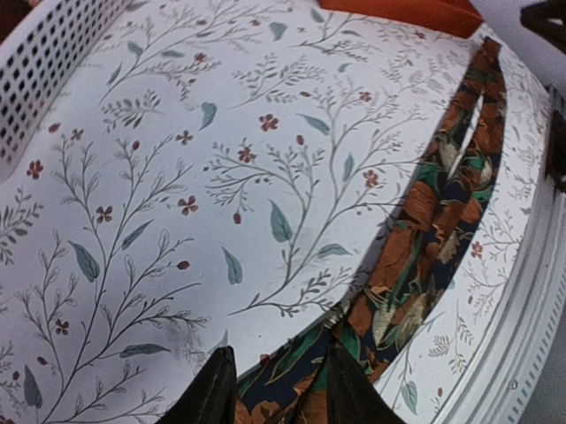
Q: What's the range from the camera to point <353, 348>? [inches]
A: 7.1 in
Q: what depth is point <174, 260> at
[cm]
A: 19.1 cm
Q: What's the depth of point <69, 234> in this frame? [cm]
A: 17.9 cm
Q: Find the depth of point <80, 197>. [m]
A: 0.188 m
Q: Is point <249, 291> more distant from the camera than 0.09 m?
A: yes
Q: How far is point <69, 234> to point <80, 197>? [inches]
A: 1.1 in
